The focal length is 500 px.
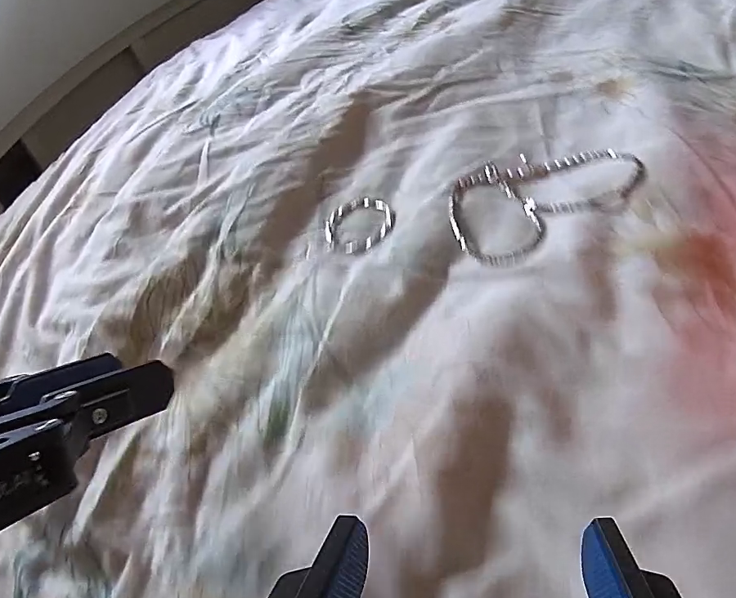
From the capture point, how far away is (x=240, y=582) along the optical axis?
0.579 ft

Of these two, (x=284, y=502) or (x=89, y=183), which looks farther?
(x=89, y=183)

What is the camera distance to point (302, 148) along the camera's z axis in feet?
1.09

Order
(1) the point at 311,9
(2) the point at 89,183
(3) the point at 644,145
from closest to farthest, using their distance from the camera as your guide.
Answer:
(3) the point at 644,145 < (2) the point at 89,183 < (1) the point at 311,9

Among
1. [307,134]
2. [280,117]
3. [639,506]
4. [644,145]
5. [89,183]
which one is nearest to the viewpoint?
[639,506]

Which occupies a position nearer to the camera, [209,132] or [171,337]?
[171,337]

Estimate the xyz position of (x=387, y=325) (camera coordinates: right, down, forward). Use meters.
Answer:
(0.009, 0.012, 0.237)

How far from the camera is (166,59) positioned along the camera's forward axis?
148.0 cm

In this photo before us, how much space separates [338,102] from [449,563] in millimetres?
317

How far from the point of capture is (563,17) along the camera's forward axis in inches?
16.79

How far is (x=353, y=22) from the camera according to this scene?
0.55 meters

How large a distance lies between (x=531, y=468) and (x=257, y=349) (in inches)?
5.89

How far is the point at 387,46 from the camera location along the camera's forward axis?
0.48 m

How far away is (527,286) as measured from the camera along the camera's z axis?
8.53 inches

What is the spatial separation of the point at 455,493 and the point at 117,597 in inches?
6.49

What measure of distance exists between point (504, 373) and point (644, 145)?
0.543 feet

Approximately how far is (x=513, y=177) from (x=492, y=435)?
0.518 ft

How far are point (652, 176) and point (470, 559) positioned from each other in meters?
0.21

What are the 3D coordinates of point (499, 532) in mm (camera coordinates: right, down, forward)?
(44, 80, 156)

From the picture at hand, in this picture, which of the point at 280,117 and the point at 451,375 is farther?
the point at 280,117

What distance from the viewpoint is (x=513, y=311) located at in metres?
0.21

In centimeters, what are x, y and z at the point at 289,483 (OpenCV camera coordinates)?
(-3.5, 7.5, 19.9)

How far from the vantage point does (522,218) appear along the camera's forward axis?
24.9cm
